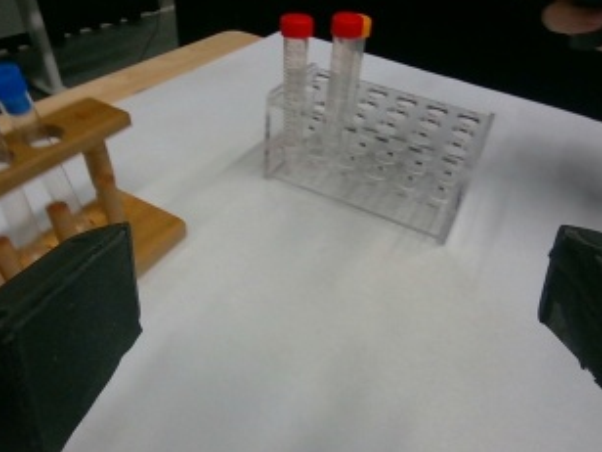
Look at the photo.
**Is the surface at x=257, y=28 or is the surface at x=522, y=214 the farther one from the camera?**
the surface at x=257, y=28

**How long would a straight line from the surface at x=522, y=214 to the surface at x=116, y=55 be? Roughly is fine.**
approximately 211 cm

**Can you see whether the surface at x=436, y=284 or the surface at x=276, y=10 is farther from the camera?**
the surface at x=276, y=10

